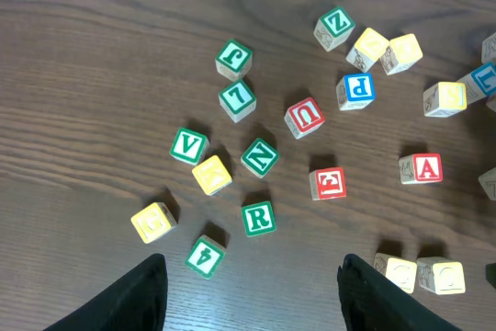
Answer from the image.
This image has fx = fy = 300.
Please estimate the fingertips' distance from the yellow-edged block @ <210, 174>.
About 21.0 centimetres.
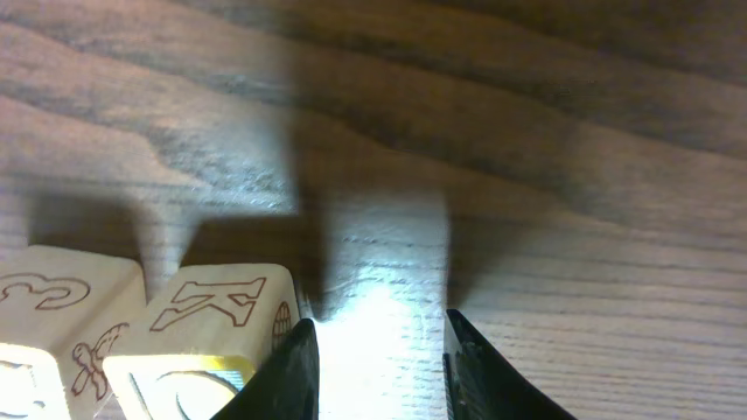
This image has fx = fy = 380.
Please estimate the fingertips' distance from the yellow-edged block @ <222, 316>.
About 3.6 centimetres.
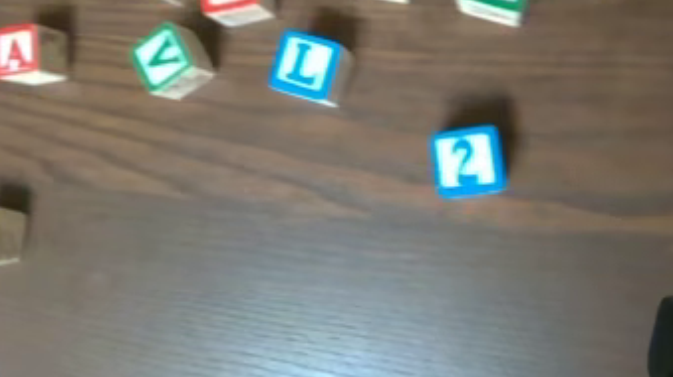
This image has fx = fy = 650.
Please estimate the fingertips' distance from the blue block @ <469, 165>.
About 21.4 centimetres.
